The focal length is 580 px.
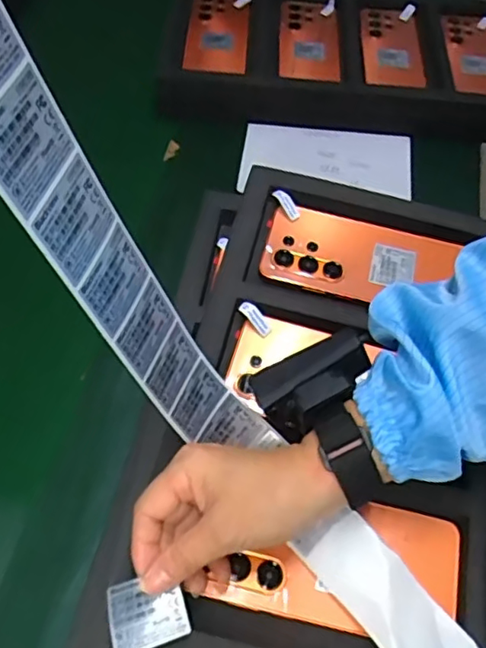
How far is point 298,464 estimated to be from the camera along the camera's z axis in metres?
0.31

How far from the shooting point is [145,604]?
12.26 inches

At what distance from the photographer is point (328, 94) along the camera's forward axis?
0.71 meters

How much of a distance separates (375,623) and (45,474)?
328 millimetres

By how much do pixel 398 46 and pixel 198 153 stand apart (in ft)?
0.97

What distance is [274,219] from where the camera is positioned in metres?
0.49

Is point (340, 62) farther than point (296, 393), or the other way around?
point (340, 62)

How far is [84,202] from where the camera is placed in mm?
233

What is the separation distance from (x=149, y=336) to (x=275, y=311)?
15.8 cm

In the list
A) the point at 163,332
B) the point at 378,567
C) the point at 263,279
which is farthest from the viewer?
the point at 263,279

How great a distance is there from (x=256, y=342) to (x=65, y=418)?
213 mm

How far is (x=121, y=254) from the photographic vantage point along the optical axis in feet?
0.85

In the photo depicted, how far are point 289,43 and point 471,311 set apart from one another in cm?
57.6

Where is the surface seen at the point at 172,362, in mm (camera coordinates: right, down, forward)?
(-38, 21, 317)

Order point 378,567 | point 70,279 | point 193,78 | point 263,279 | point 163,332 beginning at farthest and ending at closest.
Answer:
1. point 193,78
2. point 263,279
3. point 378,567
4. point 163,332
5. point 70,279

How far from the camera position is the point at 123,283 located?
264 mm

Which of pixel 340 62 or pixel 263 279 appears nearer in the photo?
pixel 263 279

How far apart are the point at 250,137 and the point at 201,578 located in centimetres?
56.5

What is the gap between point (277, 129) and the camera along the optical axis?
2.419 feet

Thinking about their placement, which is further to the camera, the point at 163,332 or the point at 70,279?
the point at 163,332

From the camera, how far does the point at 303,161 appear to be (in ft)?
2.38

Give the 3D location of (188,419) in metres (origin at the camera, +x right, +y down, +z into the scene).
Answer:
(-0.031, 0.056, 0.339)

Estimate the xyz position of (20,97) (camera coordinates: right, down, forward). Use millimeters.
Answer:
(-73, -75, 197)
